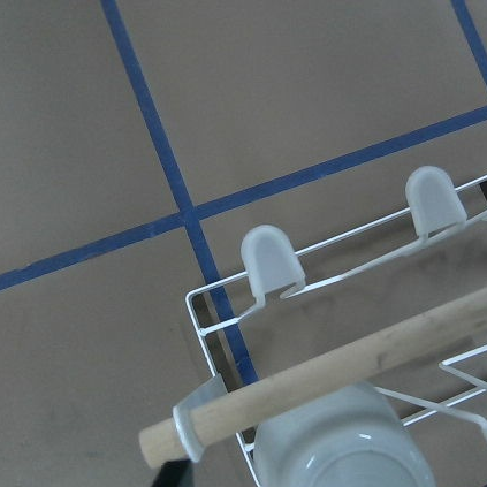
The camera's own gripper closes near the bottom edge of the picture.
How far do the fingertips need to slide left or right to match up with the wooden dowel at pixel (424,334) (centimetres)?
right: 2.7 cm

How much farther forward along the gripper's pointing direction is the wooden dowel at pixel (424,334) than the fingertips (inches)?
approximately 1.1 in

